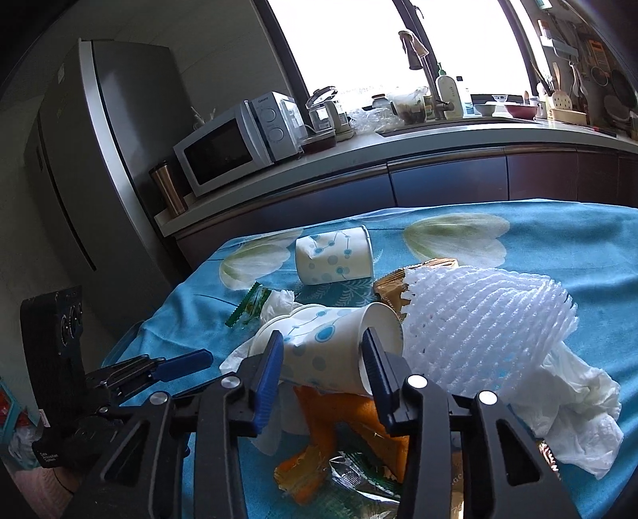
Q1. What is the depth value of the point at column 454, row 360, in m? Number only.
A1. 0.110

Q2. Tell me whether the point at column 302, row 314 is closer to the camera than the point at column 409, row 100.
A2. yes

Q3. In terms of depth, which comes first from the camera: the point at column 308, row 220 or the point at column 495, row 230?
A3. point at column 495, row 230

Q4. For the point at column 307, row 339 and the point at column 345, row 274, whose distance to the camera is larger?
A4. point at column 345, row 274

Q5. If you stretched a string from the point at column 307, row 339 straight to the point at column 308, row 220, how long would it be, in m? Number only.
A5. 0.556

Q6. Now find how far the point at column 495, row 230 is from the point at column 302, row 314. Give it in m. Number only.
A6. 0.243

